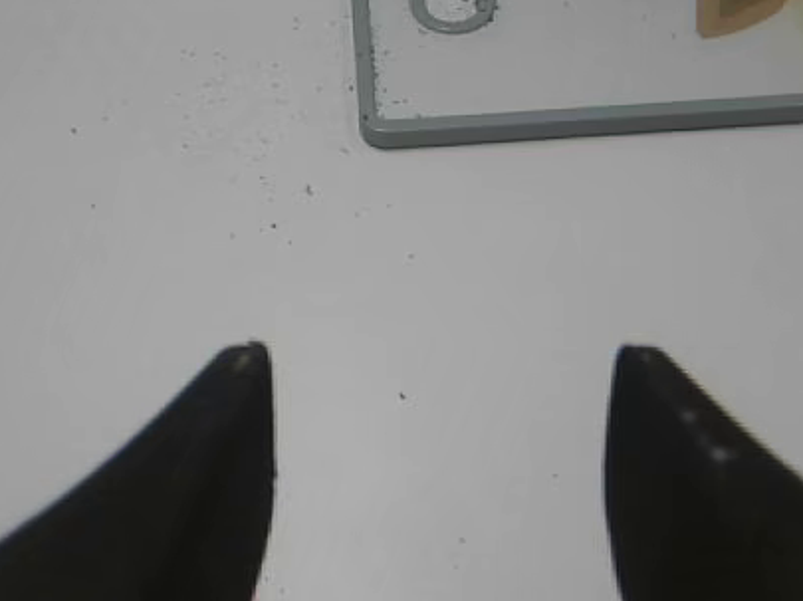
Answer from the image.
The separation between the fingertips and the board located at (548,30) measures 347 mm.
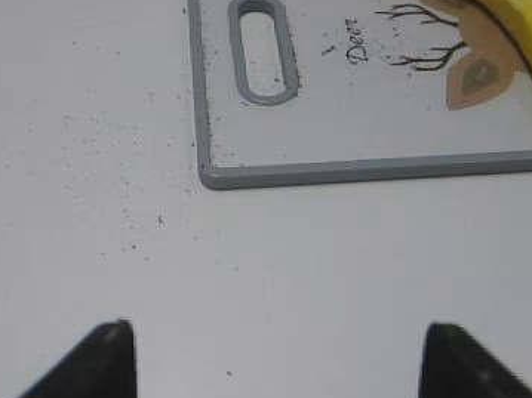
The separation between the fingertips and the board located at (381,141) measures 329 mm.
